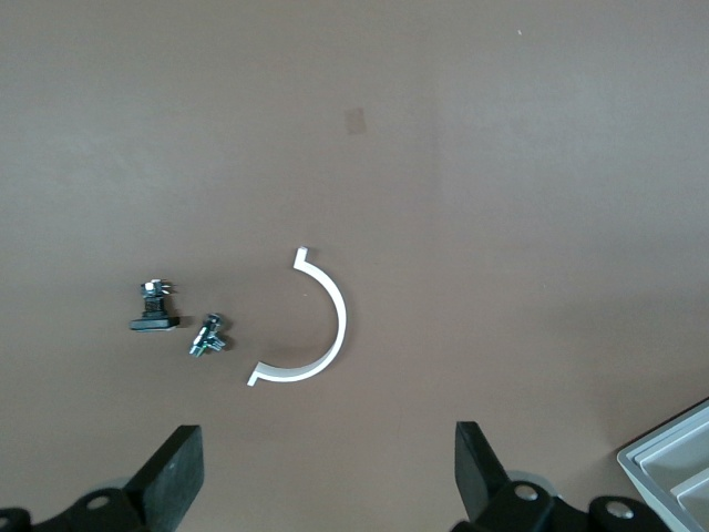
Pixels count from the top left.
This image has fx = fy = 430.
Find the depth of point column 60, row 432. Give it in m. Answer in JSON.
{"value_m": 0.597}

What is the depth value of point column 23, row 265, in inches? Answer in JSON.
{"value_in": 21.8}

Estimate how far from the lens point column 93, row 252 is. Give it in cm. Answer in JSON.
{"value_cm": 55.0}

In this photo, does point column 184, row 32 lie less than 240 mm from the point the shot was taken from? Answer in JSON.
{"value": false}

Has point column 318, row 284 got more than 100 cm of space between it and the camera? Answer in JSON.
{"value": false}

